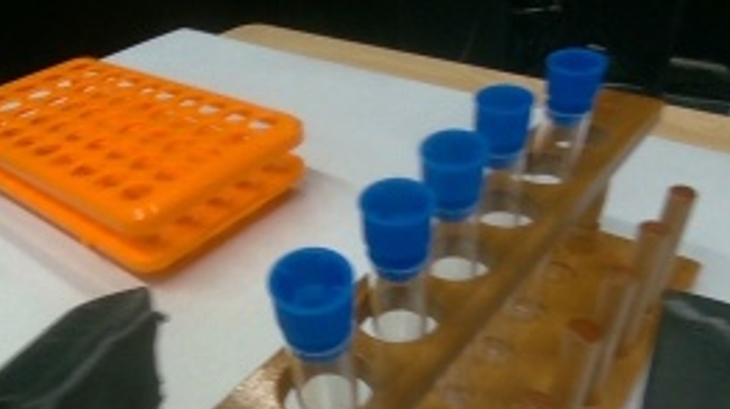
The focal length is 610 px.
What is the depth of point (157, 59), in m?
0.598
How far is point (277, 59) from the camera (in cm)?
56.9
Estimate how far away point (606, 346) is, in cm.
19.6
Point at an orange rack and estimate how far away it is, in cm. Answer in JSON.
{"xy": [140, 157], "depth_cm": 33.2}
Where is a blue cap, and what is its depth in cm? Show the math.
Pixel: (394, 198)
Edges: (397, 179), (397, 279)
Size in pixels = 279 - 179 = 100 px
Actual size: about 2.2 cm
Distance = focal length * actual size / size in pixels = 610 * 2.2 / 100 = 13.4 cm
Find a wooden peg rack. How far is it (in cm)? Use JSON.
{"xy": [497, 393], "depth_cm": 22.7}
